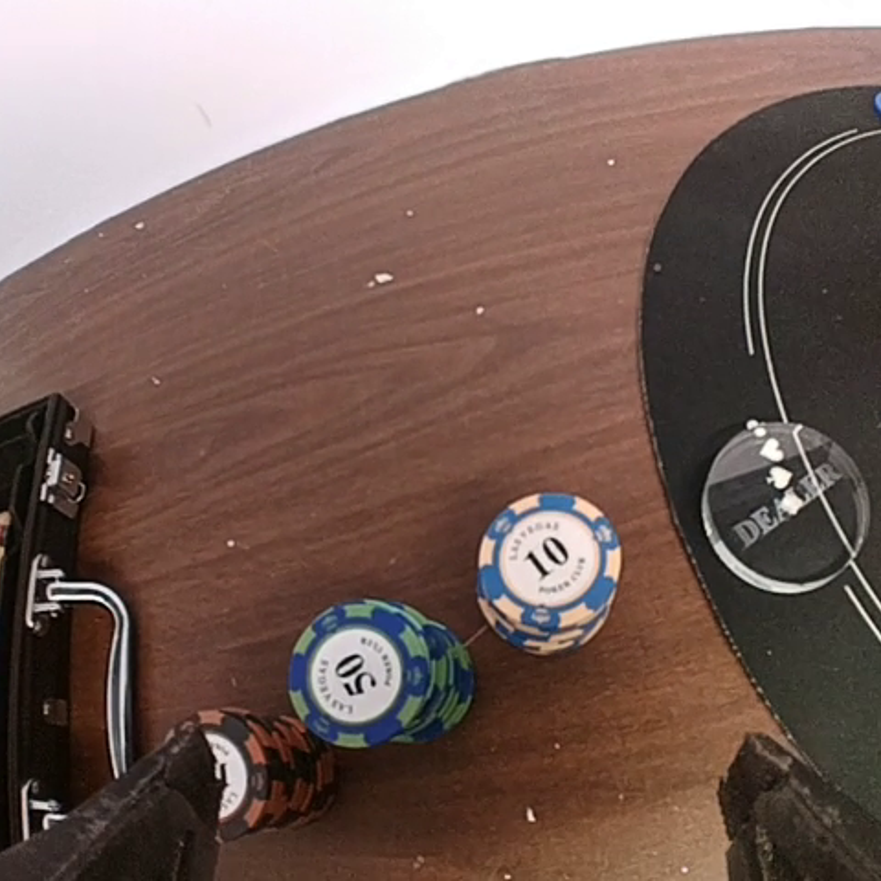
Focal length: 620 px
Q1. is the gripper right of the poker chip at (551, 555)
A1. no

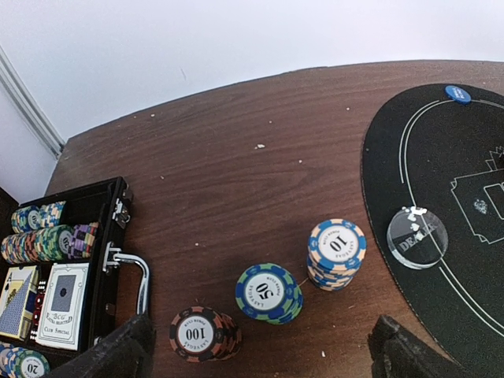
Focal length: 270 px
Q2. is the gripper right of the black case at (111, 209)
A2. yes

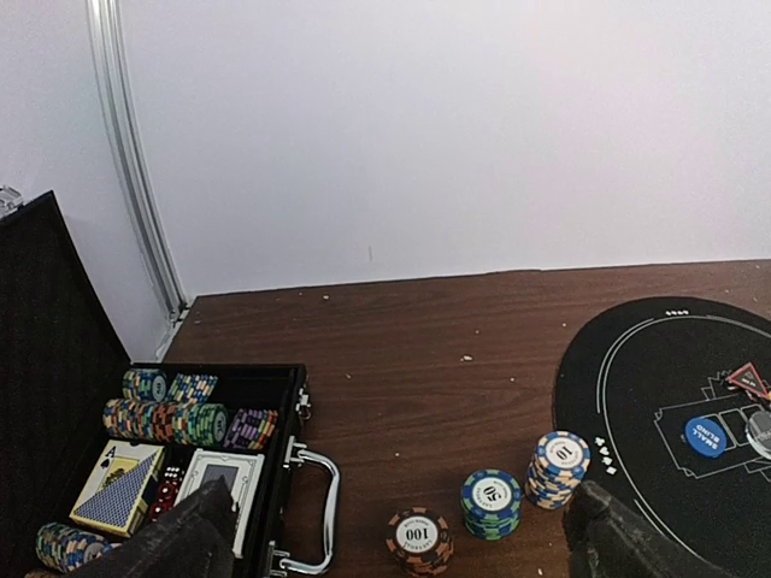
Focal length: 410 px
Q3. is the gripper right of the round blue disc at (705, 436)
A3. no

